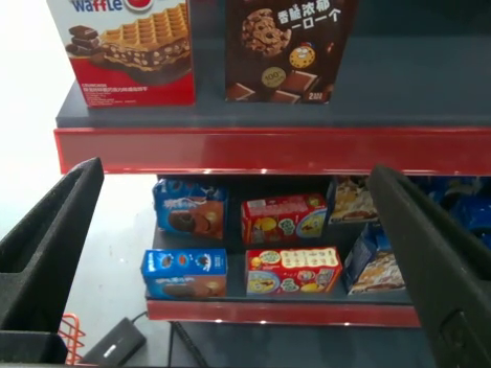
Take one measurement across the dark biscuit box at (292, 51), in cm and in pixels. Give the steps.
Physical span ≈ 8.1 cm
Opposite edges: (226, 51), (342, 51)
Span in pixels = 342 − 226 = 116 px
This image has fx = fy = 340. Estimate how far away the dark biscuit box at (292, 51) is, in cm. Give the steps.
Distance from the camera = focal length × physical span ÷ span in pixels = 340 × 8.1 ÷ 116 = 23.7 cm
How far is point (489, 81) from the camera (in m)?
0.297
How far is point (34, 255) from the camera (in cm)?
8.5
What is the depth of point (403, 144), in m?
0.270
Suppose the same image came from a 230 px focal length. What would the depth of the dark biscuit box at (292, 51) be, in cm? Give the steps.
Distance from the camera = focal length × physical span ÷ span in pixels = 230 × 8.1 ÷ 116 = 16.1 cm
